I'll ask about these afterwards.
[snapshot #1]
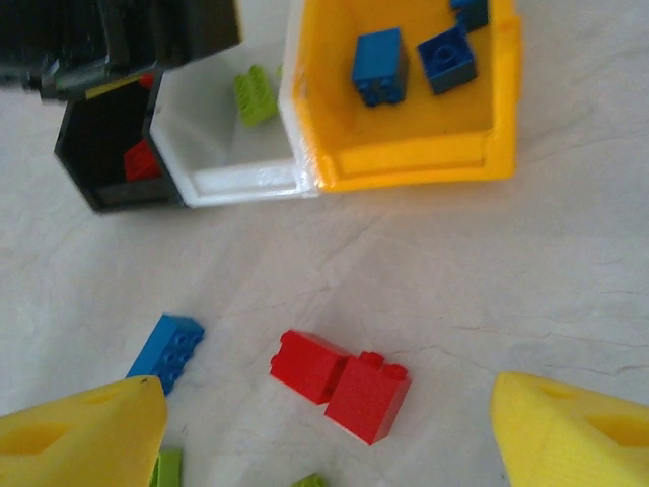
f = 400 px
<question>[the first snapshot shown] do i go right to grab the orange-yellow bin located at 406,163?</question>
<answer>yes</answer>
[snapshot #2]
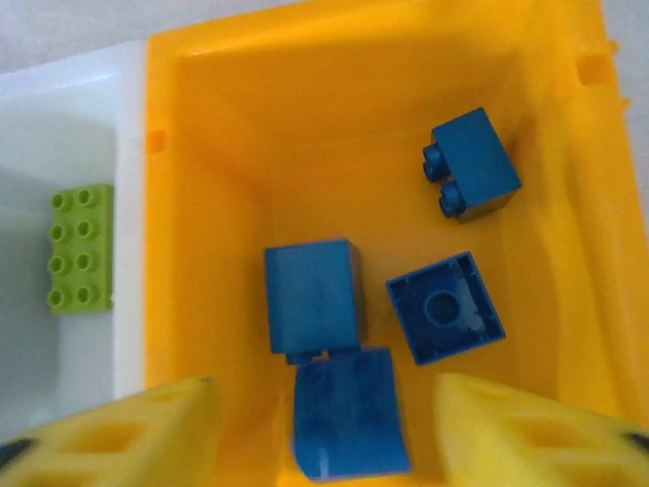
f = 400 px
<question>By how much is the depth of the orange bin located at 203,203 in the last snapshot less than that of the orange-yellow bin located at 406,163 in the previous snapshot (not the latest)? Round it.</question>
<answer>12cm</answer>
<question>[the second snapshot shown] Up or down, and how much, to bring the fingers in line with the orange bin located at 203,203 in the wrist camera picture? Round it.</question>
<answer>up: 3cm</answer>
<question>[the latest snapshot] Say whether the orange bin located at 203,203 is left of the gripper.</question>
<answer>yes</answer>
